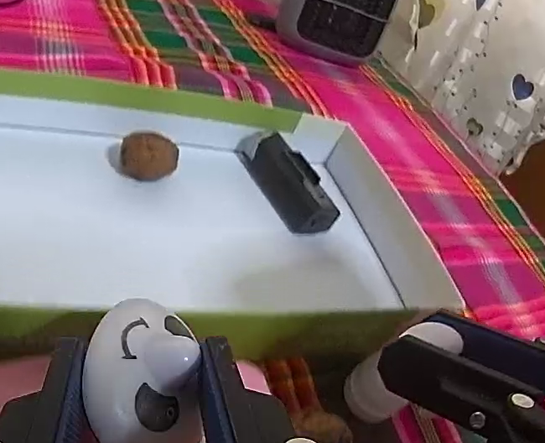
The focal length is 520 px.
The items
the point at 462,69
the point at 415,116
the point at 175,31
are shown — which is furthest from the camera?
the point at 462,69

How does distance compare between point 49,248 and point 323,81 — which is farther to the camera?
point 323,81

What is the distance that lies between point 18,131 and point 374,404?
0.717ft

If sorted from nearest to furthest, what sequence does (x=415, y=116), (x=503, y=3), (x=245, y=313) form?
(x=245, y=313) < (x=415, y=116) < (x=503, y=3)

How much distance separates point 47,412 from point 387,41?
75.0 cm

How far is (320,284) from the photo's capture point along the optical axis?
26.1cm

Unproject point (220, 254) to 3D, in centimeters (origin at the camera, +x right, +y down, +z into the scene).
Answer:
(-2.5, 1.6, 24.3)

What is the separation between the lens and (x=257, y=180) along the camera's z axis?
29.9 cm

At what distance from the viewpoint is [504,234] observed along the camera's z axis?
0.405m

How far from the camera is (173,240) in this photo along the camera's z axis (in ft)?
0.777

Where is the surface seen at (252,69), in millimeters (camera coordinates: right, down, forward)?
(-13, -127, 421)

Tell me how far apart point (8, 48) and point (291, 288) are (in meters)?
0.240

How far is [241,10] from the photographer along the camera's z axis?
1.774ft

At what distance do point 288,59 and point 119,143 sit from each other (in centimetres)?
25.6

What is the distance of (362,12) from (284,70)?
0.365ft

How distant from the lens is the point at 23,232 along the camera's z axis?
0.655ft

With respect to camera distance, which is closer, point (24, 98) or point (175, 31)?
point (24, 98)

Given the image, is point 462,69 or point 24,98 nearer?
point 24,98

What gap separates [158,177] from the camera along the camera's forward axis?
0.827 feet

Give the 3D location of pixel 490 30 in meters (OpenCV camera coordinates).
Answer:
(0.442, -0.355, 0.892)

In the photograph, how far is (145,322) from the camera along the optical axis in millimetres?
116

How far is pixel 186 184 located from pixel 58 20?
0.202 m

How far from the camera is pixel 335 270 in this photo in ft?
0.895
